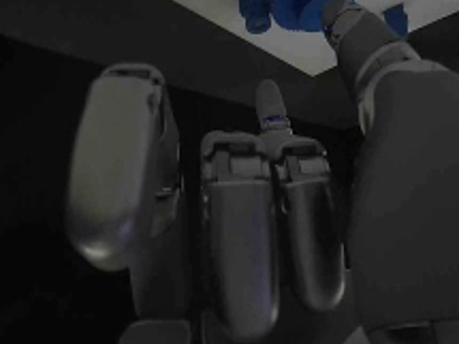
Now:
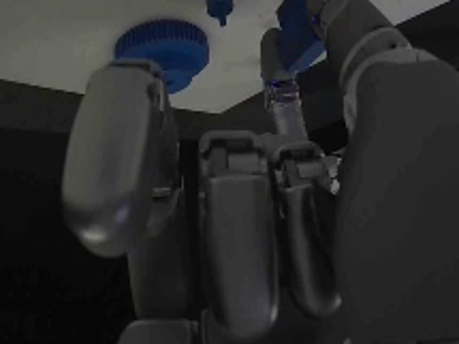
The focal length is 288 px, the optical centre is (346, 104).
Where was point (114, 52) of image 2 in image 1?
out of view
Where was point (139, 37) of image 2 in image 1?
out of view
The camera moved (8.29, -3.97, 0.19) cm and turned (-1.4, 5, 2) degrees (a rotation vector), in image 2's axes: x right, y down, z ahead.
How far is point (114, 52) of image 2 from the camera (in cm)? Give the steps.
Same point in image 1: out of view, so can't triangulate
Depth ≈ 14.0 cm
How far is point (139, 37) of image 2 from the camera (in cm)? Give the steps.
Same point in image 1: out of view, so can't triangulate
Depth ≈ 13.5 cm
